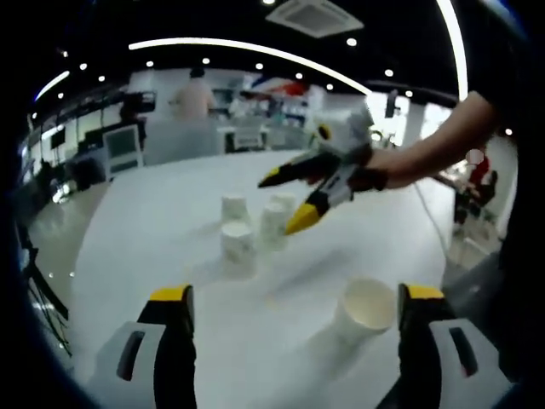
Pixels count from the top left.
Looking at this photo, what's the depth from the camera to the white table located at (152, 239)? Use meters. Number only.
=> 0.321
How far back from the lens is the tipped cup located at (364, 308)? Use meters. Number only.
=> 0.160
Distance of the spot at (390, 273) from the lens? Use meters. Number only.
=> 0.330
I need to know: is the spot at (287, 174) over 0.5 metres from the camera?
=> No.
